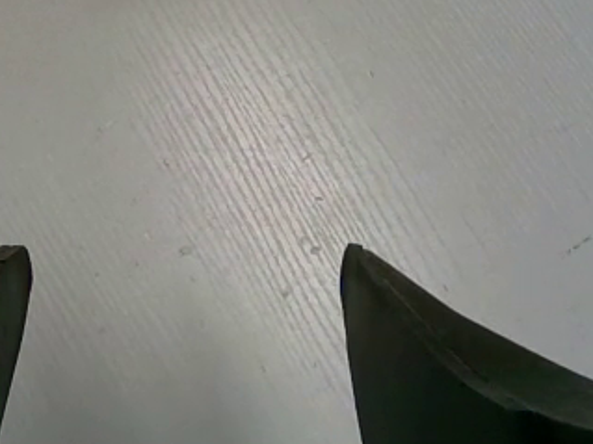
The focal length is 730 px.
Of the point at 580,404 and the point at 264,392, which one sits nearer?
the point at 580,404

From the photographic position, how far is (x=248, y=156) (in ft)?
1.060

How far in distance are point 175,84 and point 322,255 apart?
10.1 centimetres

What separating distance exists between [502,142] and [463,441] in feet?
0.879

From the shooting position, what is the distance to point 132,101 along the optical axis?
321 mm

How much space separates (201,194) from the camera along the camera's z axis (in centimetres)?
31.9

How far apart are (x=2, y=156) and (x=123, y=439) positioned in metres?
0.134

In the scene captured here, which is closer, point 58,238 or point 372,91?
point 58,238

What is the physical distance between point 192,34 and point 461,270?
15.9 cm

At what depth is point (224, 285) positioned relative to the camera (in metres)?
0.315

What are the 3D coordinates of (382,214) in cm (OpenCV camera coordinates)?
(3.6, -0.4, 32.6)

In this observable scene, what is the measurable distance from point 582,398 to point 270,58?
10.56 inches

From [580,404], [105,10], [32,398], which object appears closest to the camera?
[580,404]

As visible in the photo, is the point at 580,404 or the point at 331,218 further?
the point at 331,218

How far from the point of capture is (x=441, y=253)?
1.070ft

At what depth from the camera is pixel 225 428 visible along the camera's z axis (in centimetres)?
30.8

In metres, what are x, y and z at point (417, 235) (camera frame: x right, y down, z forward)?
(0.052, 0.005, 0.326)

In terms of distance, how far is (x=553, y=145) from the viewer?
0.337 m

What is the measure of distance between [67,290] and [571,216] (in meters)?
0.222

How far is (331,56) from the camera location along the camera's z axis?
0.332 metres

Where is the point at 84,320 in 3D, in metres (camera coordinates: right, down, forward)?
(-0.091, 0.042, 0.307)

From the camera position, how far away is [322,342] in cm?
31.6

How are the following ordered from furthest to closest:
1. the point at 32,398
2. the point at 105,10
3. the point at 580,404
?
the point at 105,10
the point at 32,398
the point at 580,404
